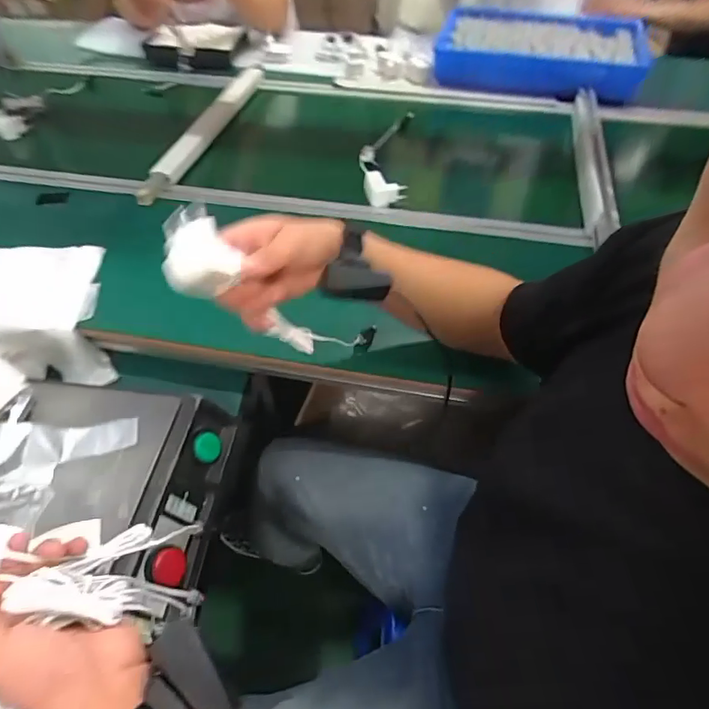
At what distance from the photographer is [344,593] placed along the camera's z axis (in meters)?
1.10

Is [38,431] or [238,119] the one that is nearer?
[38,431]

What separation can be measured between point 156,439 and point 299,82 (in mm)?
908

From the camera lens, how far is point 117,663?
32.0 centimetres

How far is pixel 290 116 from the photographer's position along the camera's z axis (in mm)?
1047

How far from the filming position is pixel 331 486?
0.68 m

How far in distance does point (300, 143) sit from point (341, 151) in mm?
87

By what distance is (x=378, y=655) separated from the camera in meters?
0.58

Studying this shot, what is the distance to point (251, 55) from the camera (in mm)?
1164

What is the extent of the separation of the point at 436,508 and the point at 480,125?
0.87 metres

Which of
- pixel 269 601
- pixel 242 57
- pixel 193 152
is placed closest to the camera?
pixel 193 152

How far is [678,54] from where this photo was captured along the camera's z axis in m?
1.21

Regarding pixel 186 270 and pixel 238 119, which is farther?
pixel 238 119

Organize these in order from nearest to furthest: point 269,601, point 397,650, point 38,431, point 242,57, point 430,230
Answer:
1. point 38,431
2. point 397,650
3. point 430,230
4. point 269,601
5. point 242,57

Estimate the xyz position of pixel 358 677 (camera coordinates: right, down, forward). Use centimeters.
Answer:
(0.5, 37.1, 54.6)

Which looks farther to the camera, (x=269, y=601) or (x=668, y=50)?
(x=668, y=50)

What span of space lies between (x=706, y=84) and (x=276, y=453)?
1312 millimetres

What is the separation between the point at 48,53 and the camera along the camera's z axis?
1207mm

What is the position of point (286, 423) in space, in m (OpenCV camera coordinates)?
(-0.132, 0.133, 0.927)

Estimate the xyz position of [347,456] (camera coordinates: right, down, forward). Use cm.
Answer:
(-1.0, 15.2, 71.5)

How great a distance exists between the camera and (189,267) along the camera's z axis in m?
0.38

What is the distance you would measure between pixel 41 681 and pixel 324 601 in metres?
0.88

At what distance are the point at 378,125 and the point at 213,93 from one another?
1.291ft
